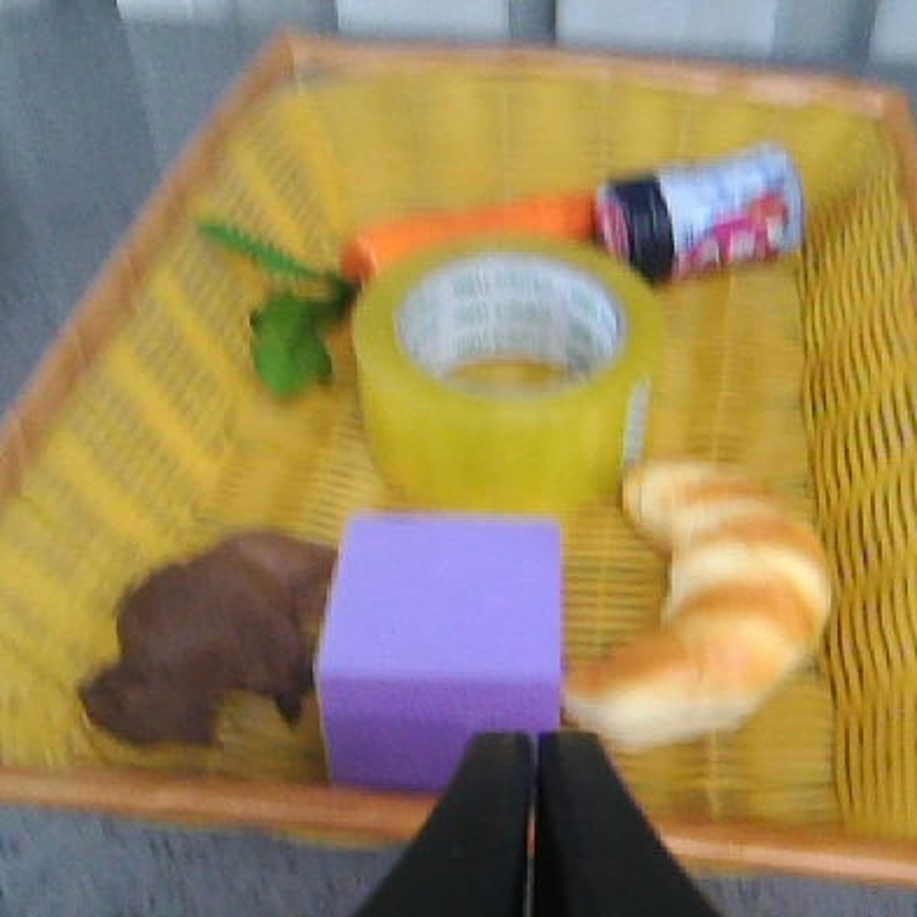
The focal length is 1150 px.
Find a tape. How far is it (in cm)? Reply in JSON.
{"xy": [507, 351], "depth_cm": 45.9}
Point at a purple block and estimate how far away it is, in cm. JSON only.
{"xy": [439, 652], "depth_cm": 28.3}
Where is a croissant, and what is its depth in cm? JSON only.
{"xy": [745, 607], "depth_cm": 32.9}
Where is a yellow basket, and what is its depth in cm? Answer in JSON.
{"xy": [906, 764], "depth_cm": 30.5}
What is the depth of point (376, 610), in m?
0.293
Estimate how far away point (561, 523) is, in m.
0.403
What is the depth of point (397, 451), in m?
0.397
